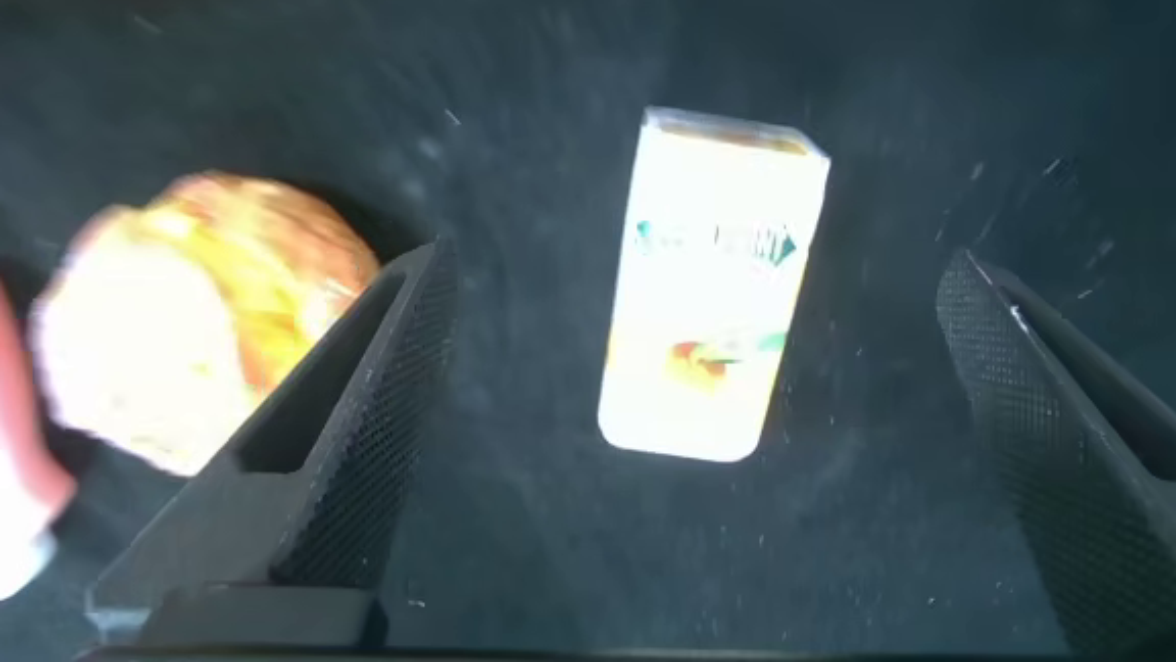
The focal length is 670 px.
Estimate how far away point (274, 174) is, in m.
0.177
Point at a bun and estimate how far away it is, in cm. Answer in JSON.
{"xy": [194, 325], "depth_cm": 14.7}
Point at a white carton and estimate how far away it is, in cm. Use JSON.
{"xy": [711, 285], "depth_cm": 14.4}
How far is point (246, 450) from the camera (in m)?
0.081
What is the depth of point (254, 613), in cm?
6.3
